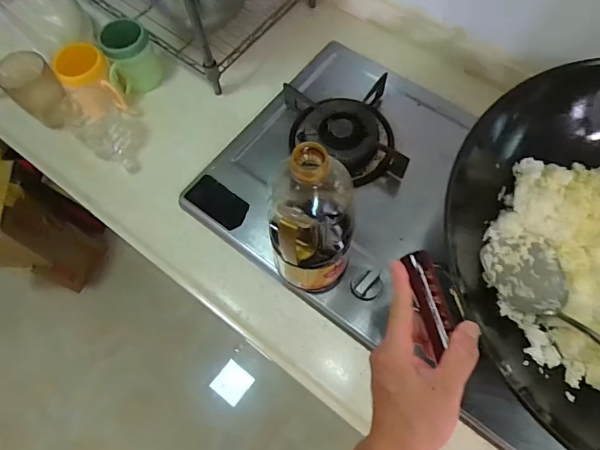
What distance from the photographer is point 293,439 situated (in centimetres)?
134.2

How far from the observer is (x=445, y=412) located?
13.09 inches

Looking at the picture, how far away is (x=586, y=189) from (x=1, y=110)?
96.2 cm

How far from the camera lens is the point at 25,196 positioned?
3.959 ft

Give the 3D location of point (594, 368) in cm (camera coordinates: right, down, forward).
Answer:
(31.8, 15.5, 46.8)

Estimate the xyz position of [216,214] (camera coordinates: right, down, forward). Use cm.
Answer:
(-12.8, -1.7, 66.3)

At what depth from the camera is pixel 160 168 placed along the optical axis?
0.735 m

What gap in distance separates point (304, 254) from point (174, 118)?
0.408 metres

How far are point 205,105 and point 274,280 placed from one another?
1.150 ft

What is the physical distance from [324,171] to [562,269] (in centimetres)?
33.1

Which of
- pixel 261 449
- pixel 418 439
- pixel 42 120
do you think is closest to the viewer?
pixel 418 439

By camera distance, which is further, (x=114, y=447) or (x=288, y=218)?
(x=114, y=447)

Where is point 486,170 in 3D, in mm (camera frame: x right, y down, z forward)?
(219, -64, 509)

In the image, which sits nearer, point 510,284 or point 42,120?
point 510,284

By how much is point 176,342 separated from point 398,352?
1271mm

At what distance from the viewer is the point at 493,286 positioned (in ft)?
1.641

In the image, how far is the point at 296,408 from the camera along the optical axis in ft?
4.546

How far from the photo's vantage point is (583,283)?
510 mm

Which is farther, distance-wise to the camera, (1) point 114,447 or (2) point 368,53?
(1) point 114,447

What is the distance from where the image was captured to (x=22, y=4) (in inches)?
31.59

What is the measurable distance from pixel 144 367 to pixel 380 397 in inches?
51.12

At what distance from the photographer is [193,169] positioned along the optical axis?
75.3 cm

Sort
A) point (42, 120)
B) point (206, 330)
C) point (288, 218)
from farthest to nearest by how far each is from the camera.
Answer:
point (206, 330)
point (42, 120)
point (288, 218)
